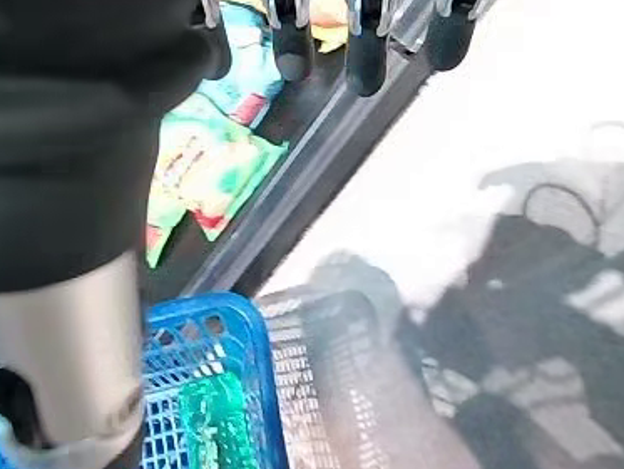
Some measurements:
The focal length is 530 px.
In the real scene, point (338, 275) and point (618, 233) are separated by 0.324 metres, point to point.
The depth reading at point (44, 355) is 0.072 metres.
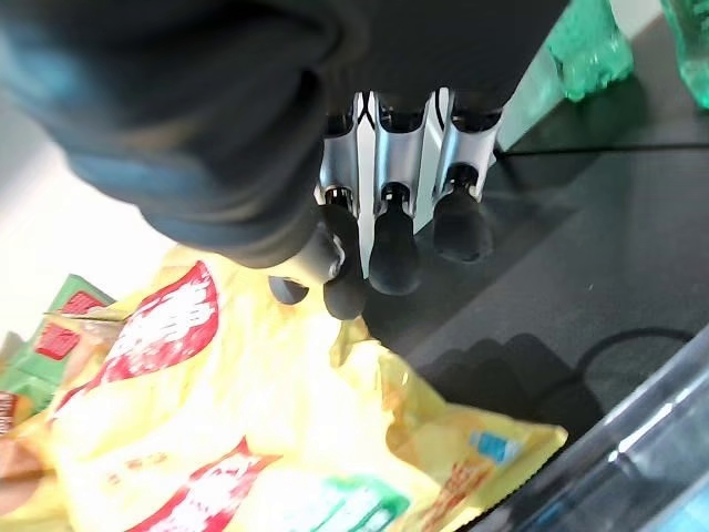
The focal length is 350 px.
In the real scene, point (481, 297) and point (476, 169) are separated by 0.154 metres, point to point.
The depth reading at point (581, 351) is 0.182 metres.
